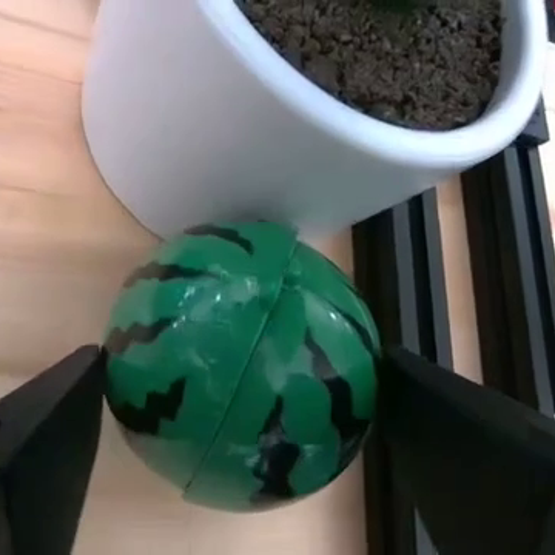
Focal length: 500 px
- How much left-right adjustment before the fingers are lined up with the striped ball (centimeters)?
- 0.4 centimeters to the left.
